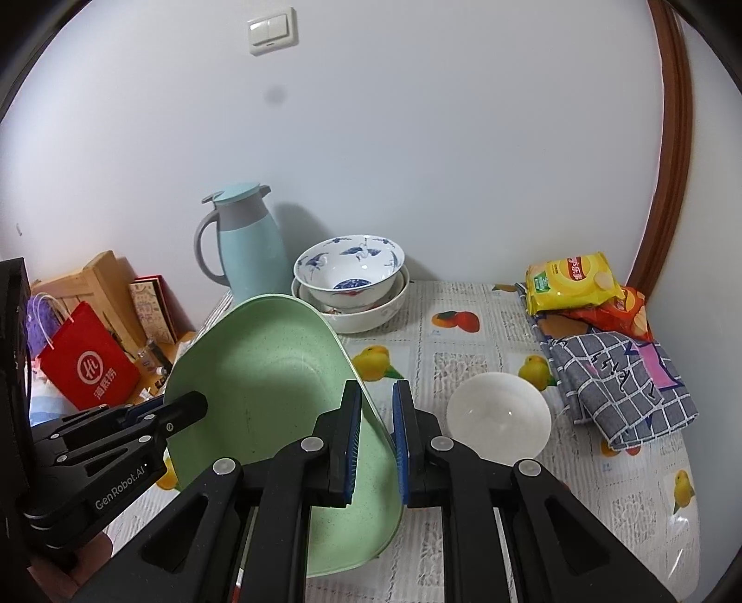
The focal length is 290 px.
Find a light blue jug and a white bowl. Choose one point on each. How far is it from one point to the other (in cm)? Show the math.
Light blue jug: pixel (256, 266), depth ≈ 44.3 cm
White bowl: pixel (351, 271), depth ≈ 52.2 cm
Gap in the image plane ≈ 15.5 cm
Depth gap = 52.2 − 44.3 = 7.9 cm
Distance = √(gap in the image plane² + depth gap²) = √(15.5² + 7.9²) = 17.4 cm
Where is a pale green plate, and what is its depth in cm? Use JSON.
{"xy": [271, 365], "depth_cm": 14.5}
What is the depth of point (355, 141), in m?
0.417
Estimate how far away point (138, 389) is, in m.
0.570
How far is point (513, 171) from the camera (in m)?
0.417
